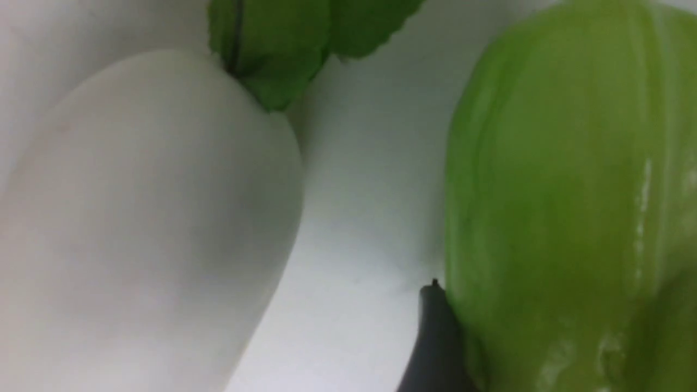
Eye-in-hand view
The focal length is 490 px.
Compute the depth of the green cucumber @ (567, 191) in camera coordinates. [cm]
The camera is 8.4 cm from the green cucumber @ (567, 191).

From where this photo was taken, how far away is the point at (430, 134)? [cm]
Roughly 12.1 cm.

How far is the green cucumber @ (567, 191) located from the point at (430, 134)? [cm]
Best guess: 4.4 cm.

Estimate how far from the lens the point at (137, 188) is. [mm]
Roughly 85 mm from the viewpoint.

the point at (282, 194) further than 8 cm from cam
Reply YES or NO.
YES

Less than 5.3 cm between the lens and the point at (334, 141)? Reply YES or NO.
NO

